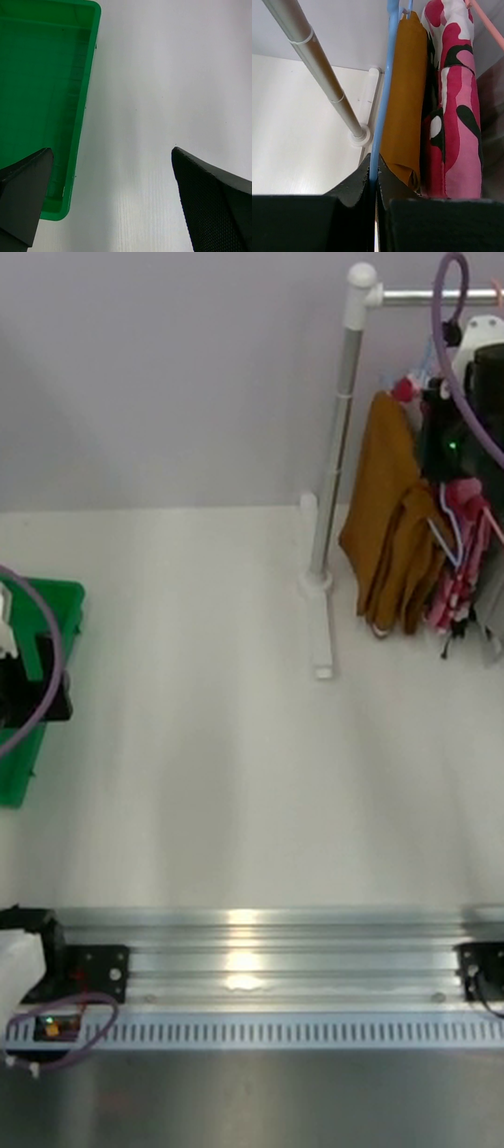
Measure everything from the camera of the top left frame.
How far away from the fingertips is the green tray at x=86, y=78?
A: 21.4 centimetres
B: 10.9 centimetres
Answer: A
